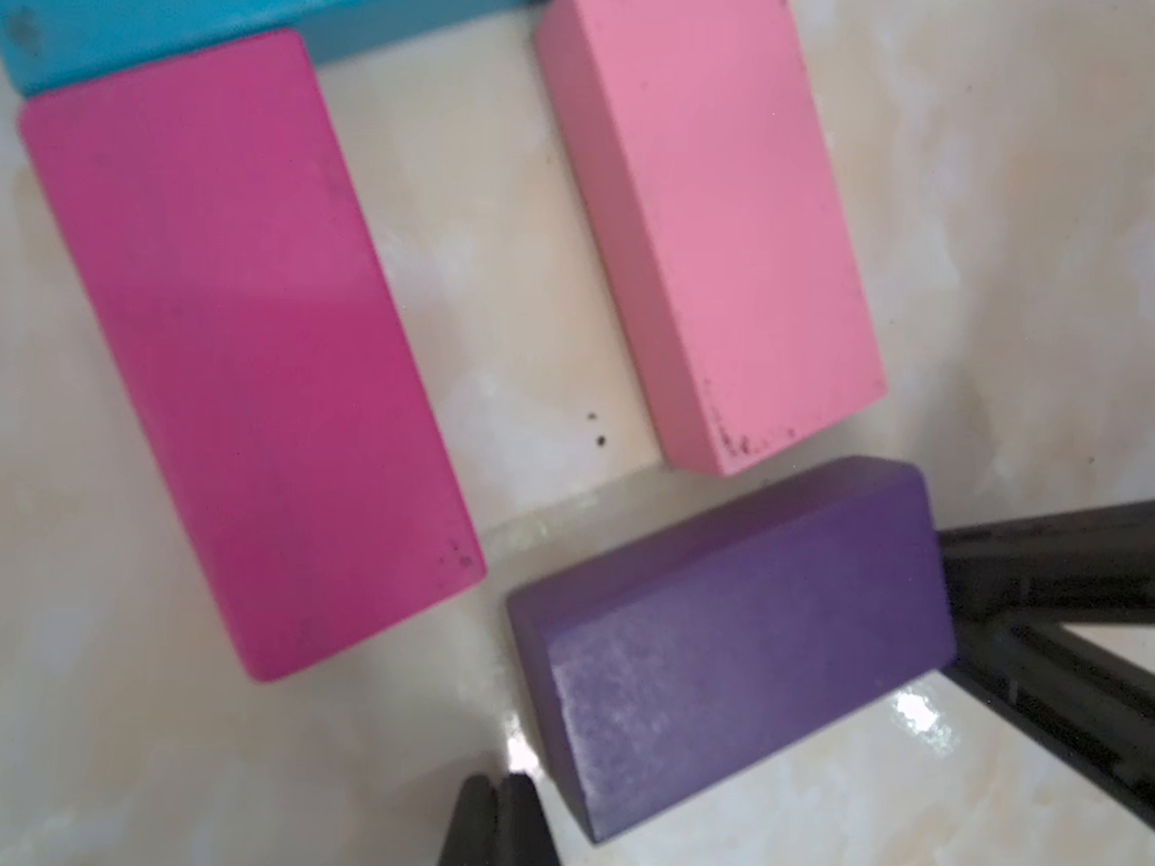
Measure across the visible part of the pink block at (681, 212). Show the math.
Actual span ≈ 3.1 cm
Opposite edges: (596, 237), (829, 170)
Span in the image = √((829 − 596)² + (237 − 170)²) = 242 px
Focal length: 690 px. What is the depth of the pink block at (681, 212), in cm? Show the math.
Depth = focal length × actual span ÷ span in the image = 690 × 3.1 ÷ 242 = 8.8 cm
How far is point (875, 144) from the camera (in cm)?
11.1
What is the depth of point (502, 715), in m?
0.098
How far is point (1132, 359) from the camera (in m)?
0.129
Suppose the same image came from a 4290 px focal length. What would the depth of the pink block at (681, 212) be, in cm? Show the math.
Depth = focal length × actual span ÷ span in the image = 4290 × 3.1 ÷ 242 = 55.0 cm
